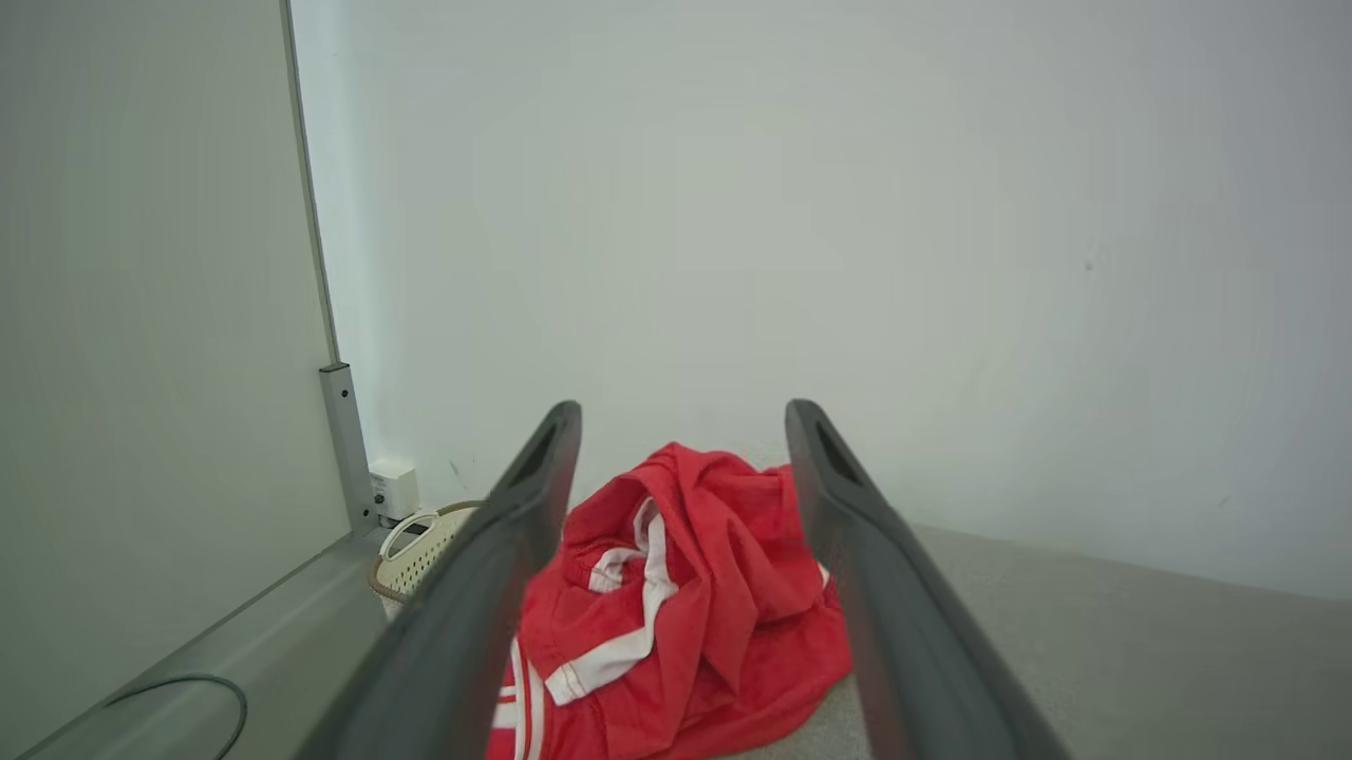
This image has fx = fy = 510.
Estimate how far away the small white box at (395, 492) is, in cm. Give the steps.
Physical span ≈ 10.0 cm
Edge pixels: (390, 460), (400, 519)
Apparent span = sqrt((400 - 390)^2 + (519 - 460)^2) = 60 px
Depth = focal length * physical span / apparent span = 510 * 10.0 / 60 = 85.0 cm
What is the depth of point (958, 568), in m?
0.390
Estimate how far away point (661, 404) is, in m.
0.681
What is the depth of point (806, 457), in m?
0.092
